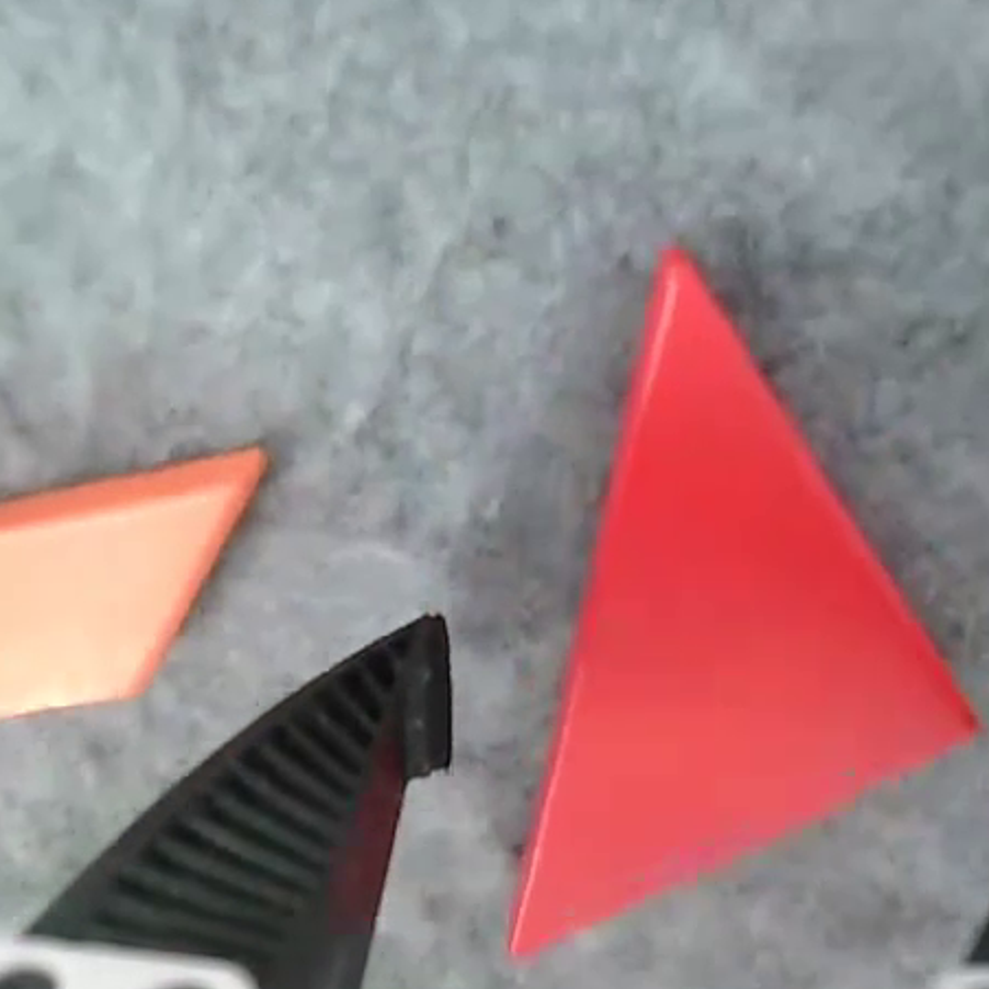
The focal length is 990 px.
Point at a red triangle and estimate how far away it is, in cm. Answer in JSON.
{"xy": [755, 676], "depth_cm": 11.4}
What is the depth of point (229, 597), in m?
0.123
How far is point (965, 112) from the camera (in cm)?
9.5
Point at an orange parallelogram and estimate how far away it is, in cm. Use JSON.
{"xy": [49, 599], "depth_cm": 11.4}
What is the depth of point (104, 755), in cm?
13.5
